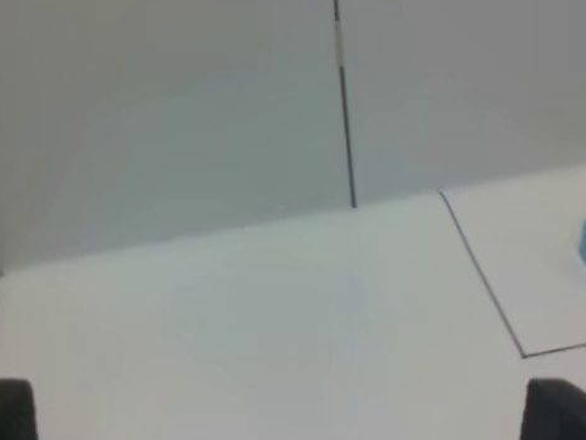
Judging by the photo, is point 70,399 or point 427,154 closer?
point 70,399

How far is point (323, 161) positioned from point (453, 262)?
0.513 feet

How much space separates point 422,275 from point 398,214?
95 mm

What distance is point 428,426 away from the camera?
570 mm

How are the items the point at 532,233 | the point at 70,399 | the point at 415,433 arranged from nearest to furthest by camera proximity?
the point at 415,433, the point at 70,399, the point at 532,233

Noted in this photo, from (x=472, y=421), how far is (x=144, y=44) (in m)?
0.403

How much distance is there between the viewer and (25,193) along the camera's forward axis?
0.730 meters

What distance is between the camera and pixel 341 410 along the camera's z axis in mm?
594

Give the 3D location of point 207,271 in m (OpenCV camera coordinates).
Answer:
(-0.085, 0.051, 0.755)

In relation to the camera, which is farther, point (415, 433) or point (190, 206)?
point (190, 206)

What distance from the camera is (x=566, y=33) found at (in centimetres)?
70.0

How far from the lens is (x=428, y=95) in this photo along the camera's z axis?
722 millimetres

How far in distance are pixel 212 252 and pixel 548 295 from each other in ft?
1.053

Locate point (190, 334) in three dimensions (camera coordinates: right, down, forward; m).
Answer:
(-0.093, 0.103, 0.687)

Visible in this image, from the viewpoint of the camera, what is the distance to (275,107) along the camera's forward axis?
705 mm

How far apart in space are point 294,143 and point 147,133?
14.0cm

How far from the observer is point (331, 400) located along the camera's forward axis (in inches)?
23.75

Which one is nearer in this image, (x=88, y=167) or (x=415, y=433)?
(x=415, y=433)

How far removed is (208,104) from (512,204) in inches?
12.39

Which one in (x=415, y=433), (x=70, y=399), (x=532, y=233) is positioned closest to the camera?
(x=415, y=433)

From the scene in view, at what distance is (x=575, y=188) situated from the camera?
77.1cm

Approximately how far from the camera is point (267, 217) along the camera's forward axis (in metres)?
0.782

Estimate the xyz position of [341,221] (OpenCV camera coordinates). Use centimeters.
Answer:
(5.0, 0.1, 78.7)
